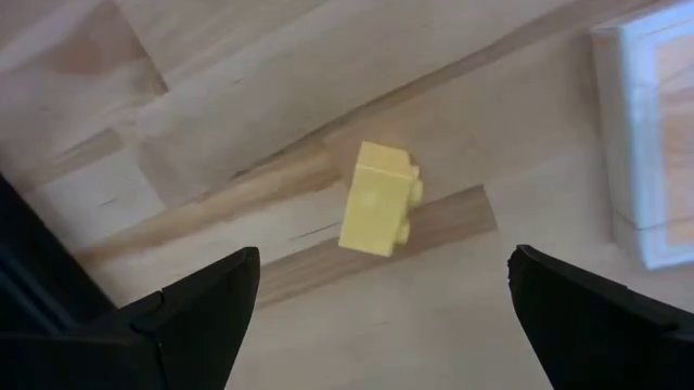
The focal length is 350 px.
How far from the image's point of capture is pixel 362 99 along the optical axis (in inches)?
5.43

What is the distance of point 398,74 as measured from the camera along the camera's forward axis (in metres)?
0.13

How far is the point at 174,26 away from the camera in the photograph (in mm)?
135

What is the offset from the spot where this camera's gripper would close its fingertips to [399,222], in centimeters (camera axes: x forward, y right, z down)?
(1.5, 0.7, -1.0)

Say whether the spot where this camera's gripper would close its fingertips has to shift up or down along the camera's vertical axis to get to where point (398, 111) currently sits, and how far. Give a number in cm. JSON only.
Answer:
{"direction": "up", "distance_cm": 5.3}

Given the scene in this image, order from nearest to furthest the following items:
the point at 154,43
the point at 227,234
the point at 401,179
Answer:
the point at 401,179 < the point at 154,43 < the point at 227,234

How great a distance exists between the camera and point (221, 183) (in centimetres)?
16.0

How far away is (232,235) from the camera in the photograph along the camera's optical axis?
17.1cm

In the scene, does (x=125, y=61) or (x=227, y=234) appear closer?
(x=125, y=61)

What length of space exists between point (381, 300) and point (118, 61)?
6.22 inches

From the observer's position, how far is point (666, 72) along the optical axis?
0.11m

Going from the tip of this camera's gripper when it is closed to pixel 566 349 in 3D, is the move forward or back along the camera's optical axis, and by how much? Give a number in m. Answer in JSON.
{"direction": "back", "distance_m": 0.031}

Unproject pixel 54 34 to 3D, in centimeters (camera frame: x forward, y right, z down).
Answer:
(14.2, -12.0, -6.7)

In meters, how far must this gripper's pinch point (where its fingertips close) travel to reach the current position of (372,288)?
0.07

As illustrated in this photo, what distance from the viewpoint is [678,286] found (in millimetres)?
154

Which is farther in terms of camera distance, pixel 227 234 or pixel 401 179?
pixel 227 234

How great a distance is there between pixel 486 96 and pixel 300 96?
0.07 metres

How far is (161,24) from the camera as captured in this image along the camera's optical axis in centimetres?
13.5

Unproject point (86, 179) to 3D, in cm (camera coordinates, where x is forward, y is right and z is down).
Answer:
(16.8, -12.7, -0.9)

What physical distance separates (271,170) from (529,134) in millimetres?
107

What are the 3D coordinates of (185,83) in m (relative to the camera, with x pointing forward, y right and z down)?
(0.143, -0.067, -0.047)

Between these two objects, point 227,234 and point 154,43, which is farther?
point 227,234

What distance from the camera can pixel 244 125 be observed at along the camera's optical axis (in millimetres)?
148

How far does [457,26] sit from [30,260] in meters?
0.23

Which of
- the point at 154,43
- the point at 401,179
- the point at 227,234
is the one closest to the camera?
the point at 401,179

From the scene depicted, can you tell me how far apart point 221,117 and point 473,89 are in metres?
0.10

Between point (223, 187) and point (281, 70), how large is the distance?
2.35 inches
